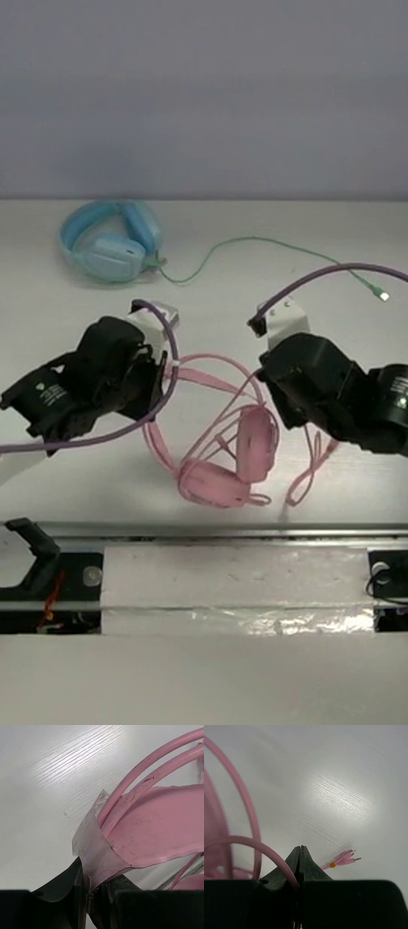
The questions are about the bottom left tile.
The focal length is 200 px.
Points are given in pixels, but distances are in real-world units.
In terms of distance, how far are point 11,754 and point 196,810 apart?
29.6 cm

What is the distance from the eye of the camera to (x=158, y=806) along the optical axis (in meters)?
0.100

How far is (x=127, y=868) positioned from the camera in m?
0.088

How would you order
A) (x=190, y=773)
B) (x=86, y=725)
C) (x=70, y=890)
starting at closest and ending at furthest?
1. (x=70, y=890)
2. (x=86, y=725)
3. (x=190, y=773)

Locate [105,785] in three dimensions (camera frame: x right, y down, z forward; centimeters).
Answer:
(0.5, -6.9, 33.1)

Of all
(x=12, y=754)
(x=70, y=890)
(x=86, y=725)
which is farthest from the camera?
(x=86, y=725)

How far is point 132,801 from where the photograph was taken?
9.8 cm

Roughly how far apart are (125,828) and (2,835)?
25.7 cm

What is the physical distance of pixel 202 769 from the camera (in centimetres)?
36.9

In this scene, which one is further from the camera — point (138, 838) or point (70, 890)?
point (138, 838)

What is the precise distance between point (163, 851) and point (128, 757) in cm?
28.5

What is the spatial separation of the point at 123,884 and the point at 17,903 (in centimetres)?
5.6

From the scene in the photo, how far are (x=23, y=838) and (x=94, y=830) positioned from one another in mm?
231

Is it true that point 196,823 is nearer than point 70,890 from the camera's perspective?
No

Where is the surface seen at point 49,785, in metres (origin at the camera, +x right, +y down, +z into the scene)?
(-0.083, -0.066, 0.313)

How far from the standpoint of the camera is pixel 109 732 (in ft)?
1.101

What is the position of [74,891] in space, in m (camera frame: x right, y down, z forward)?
(-0.011, 0.025, 0.074)

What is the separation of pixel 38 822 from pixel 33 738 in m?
0.131

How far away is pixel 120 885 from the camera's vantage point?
81mm

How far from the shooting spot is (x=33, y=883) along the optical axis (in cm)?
30.3

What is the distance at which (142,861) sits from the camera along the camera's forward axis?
0.289ft

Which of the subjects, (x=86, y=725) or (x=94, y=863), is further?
(x=86, y=725)

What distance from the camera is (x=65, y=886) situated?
0.078m
